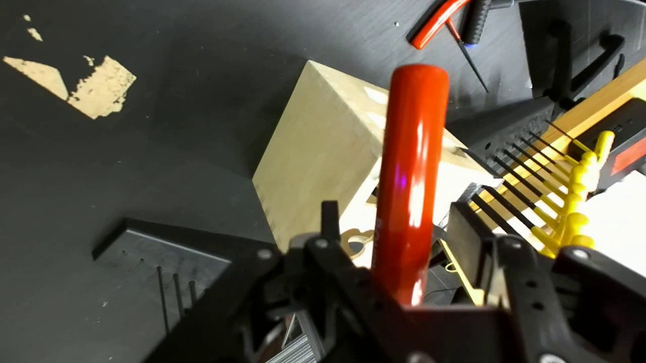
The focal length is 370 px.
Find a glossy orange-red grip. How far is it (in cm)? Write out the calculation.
Position in the image: (418, 101)
Edges: (379, 180), (435, 187)
Apparent size = √((435 - 379)² + (187 - 180)²) = 56 px
Actual size ≈ 1.8 cm
Distance from the camera = focal length × actual size / apparent size = 370 × 1.8 / 56 = 11.9 cm
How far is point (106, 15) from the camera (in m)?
0.25
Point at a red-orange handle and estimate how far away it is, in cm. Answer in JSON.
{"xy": [442, 15], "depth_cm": 34.1}
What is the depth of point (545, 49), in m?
1.52
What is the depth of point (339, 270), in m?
0.10
